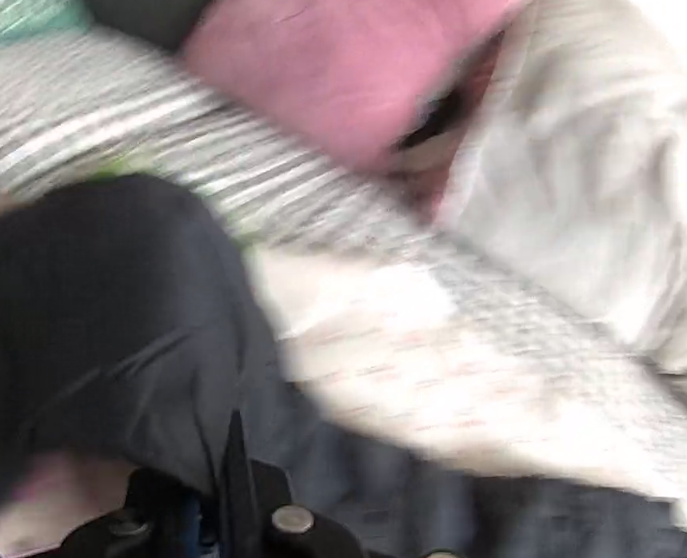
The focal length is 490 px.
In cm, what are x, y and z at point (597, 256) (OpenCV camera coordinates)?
(33.3, -3.4, 58.0)

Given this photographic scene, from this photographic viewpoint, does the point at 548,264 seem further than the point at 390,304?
Yes

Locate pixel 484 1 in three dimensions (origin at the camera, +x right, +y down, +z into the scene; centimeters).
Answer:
(22.9, -39.7, 62.0)

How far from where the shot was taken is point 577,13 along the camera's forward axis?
24.05 inches

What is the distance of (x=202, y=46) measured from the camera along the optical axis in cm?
67.1

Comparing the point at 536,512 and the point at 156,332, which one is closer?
the point at 156,332

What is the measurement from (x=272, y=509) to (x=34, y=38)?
952mm

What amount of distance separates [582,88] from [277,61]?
1.388 feet

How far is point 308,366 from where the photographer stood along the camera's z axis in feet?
1.136

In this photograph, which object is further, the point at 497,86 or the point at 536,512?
the point at 497,86

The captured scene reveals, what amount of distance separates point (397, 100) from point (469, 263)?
0.231m

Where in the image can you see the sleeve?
[67,326]

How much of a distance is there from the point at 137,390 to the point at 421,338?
12.74 inches

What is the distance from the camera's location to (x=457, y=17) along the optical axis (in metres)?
0.622

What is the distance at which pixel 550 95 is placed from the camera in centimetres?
58.1

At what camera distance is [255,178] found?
558mm

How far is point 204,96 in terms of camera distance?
2.239 ft

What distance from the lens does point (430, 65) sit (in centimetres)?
62.9
